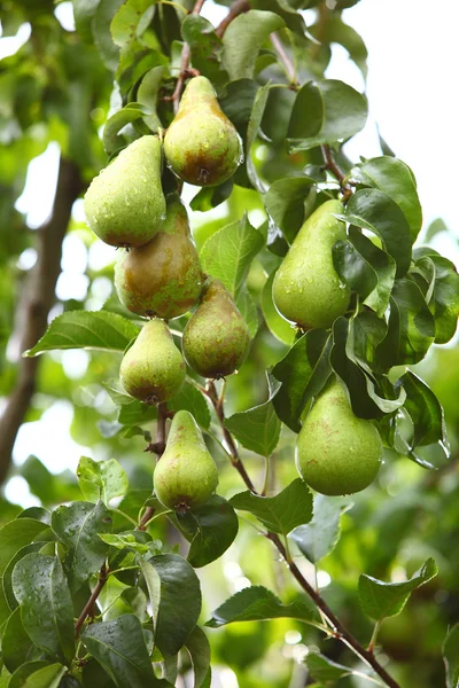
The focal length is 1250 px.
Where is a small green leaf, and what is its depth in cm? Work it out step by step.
Pixel: (86, 331)
Opposite edges: (23, 354), (138, 328)
Apparent span = sqrt((138 - 23)**2 + (354 - 328)**2) = 118 px
True span ~ 9.0 cm
Depth = focal length * true span / apparent span = 1250 * 9.0 / 118 = 95.3 cm
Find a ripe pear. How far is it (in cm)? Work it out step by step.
Pixel: (312, 272)
Opposite edges: (303, 328), (327, 201)
Apparent span = sqrt((327 - 303)**2 + (328 - 201)**2) = 129 px
True span ~ 8.7 cm
Depth = focal length * true span / apparent span = 1250 * 8.7 / 129 = 84.3 cm
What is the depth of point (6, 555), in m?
0.855
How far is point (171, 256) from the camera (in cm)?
82.8
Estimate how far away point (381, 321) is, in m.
0.810
